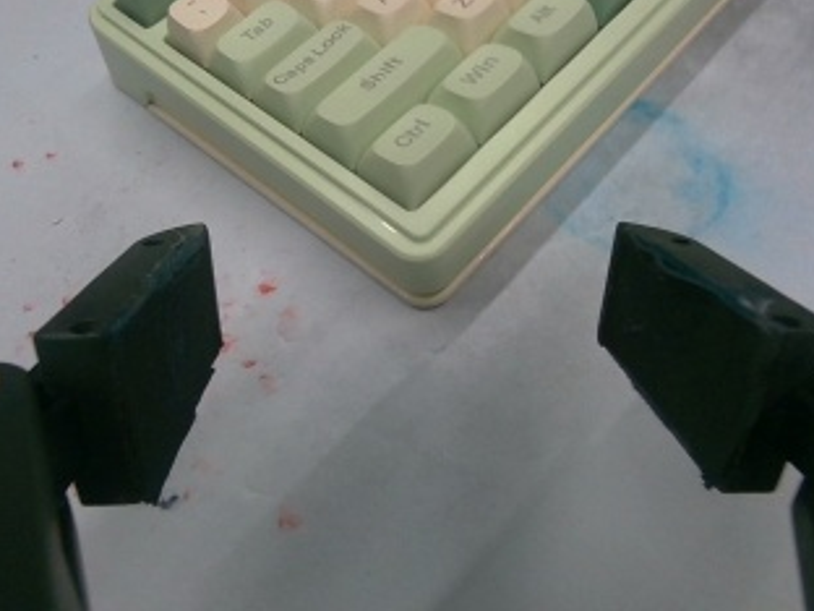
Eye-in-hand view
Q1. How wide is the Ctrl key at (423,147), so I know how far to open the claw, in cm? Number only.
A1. 2.2

